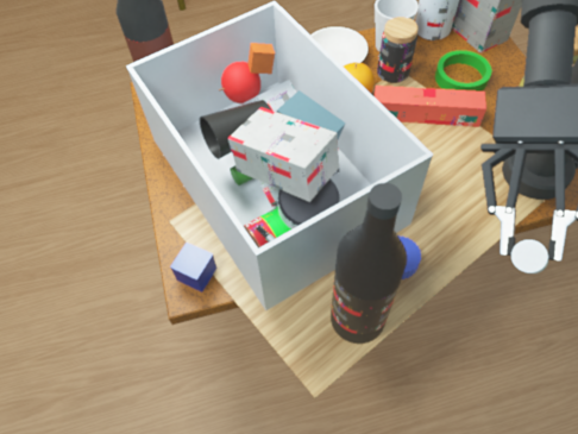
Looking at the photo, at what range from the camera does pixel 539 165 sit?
796 mm

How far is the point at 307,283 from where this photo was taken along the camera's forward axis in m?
0.754

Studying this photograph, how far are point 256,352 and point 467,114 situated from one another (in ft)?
2.550

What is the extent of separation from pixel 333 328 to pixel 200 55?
470 millimetres

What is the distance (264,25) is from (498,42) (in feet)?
1.528

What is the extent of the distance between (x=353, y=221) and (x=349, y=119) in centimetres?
19.8

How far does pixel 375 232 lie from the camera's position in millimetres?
508

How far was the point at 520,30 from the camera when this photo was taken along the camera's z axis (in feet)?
6.354

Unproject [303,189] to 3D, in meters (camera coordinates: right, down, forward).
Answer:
(0.019, -0.035, 0.678)

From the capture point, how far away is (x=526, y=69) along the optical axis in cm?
52.2

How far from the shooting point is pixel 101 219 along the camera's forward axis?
1.553 metres

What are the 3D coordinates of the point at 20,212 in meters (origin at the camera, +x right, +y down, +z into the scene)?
(-0.822, -0.015, 1.575)

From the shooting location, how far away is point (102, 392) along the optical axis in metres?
1.282

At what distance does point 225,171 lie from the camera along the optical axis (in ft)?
2.863

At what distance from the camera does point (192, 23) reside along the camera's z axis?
202.3 centimetres

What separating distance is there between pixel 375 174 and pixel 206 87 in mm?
322

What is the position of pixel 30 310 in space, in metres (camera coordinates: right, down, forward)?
(-0.706, 0.256, 1.402)
